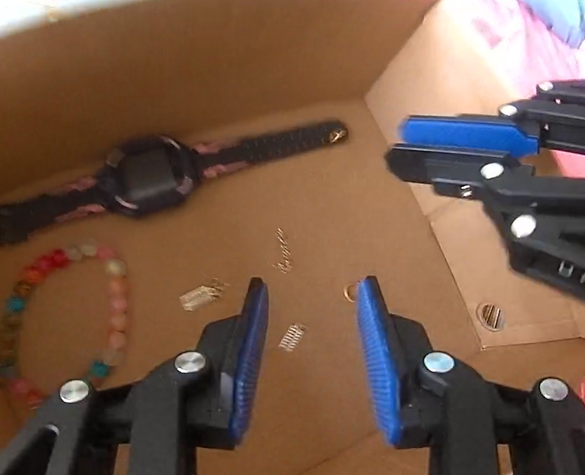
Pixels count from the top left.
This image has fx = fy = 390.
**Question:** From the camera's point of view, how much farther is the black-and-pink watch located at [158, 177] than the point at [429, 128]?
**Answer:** 1.8 in, approximately.

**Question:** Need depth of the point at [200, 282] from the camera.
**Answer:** It's roughly 8.0 in from the lens.

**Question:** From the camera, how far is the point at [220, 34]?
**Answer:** Roughly 6.2 in.

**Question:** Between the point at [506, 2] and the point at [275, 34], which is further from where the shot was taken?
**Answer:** Farther: the point at [506, 2]

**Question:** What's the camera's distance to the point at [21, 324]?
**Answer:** Roughly 6.4 in.

